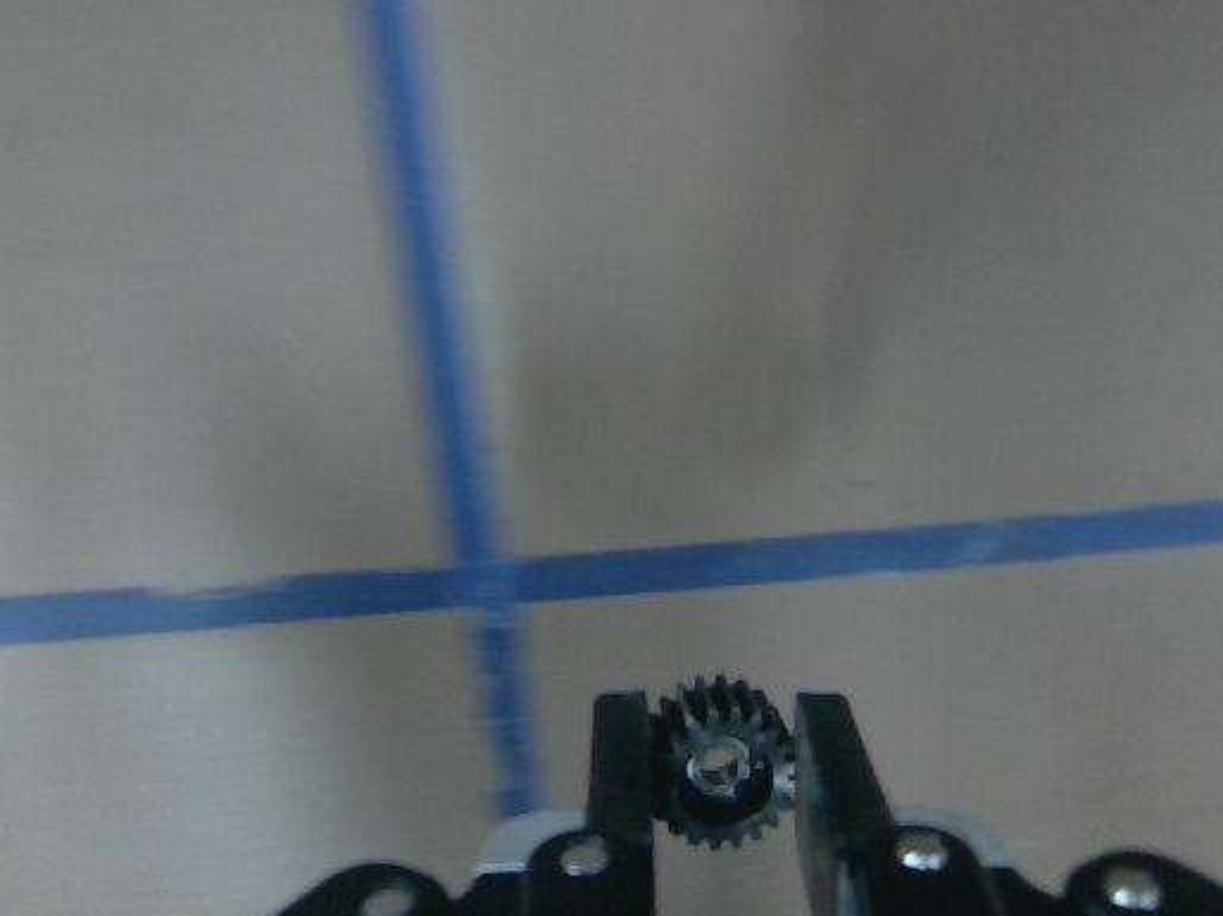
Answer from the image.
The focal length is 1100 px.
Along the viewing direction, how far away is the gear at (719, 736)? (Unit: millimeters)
147 mm

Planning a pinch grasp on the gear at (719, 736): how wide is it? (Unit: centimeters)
1.7 cm

